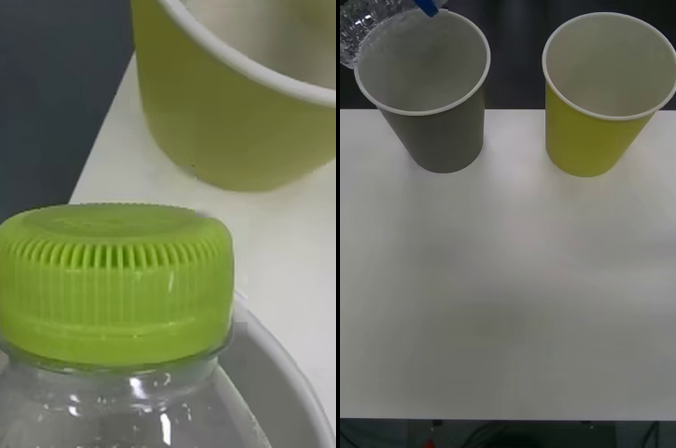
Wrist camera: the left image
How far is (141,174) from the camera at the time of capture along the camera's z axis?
487mm

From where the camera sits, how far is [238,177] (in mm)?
441

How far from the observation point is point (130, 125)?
49.3 cm

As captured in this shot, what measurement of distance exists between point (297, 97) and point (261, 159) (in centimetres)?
12.2

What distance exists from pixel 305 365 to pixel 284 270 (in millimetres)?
71

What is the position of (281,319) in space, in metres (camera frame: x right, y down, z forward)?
(0.083, 0.071, 0.475)

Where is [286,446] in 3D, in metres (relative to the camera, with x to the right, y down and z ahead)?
(0.049, 0.092, 0.259)

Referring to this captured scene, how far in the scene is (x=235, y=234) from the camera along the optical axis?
0.49 meters

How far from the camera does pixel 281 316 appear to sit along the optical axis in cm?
47.6

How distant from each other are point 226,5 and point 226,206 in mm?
154

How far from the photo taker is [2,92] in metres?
0.86

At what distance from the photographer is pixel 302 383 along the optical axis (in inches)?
9.32

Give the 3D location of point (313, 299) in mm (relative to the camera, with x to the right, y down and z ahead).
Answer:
(107, 57, 481)

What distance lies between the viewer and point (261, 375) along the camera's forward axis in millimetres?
254

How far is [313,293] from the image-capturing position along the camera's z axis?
0.48m
